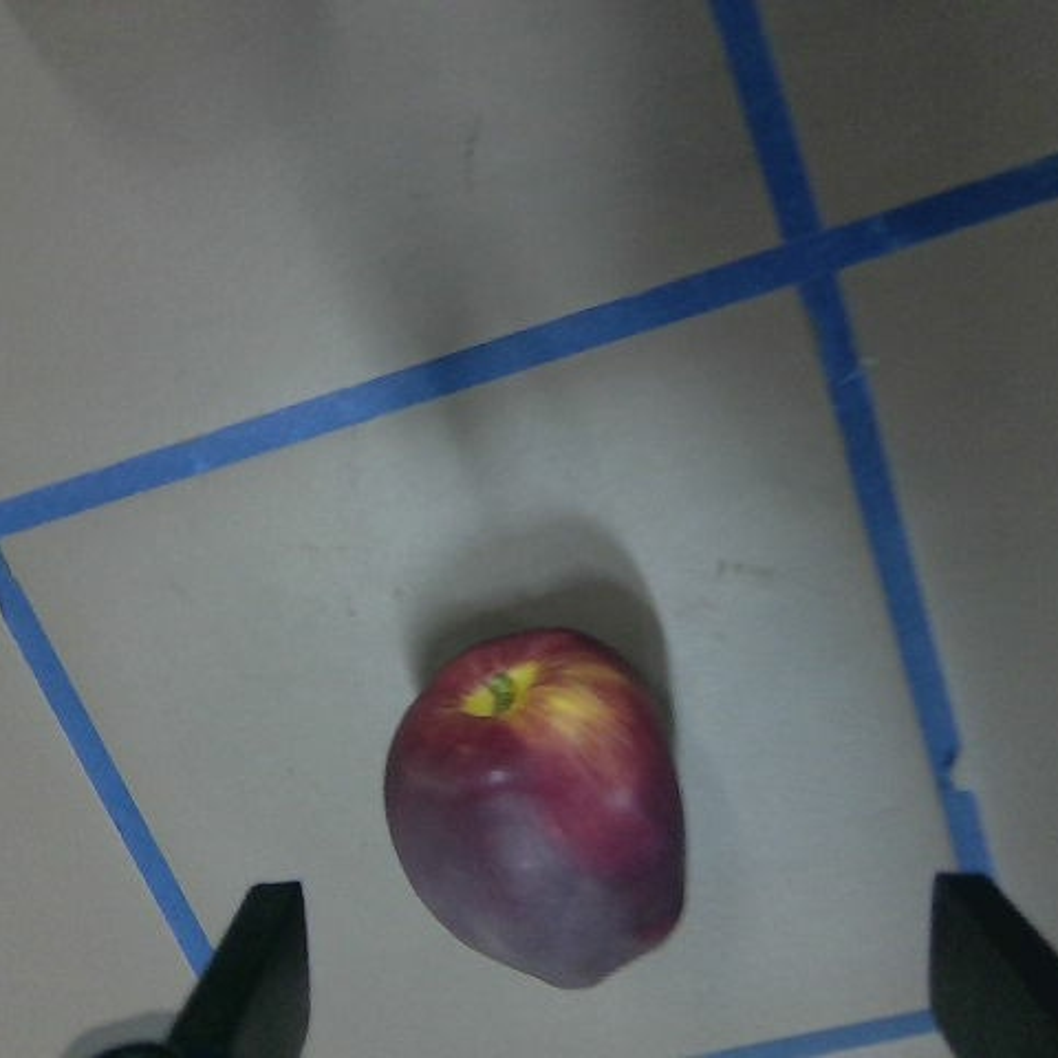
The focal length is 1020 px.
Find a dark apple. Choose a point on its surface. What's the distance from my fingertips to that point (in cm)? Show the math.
Where the fingertips would meet: pixel (612, 899), depth ≈ 16.0 cm
Dark apple: pixel (534, 810), depth ≈ 23.6 cm
Forward = object depth - fingertip depth = 23.6 - 16.0 = 7.6 cm
Right of the fingertips ≈ -1.2 cm
Down from the fingertips ≈ 0.6 cm
Distance = sqrt(forward^2 + right^2 + down^2) = sqrt(7.6^2 + (-1.2)^2 + 0.6^2) = 7.7 cm
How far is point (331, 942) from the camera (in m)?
0.326
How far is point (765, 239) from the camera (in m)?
0.248
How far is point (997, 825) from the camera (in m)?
0.297
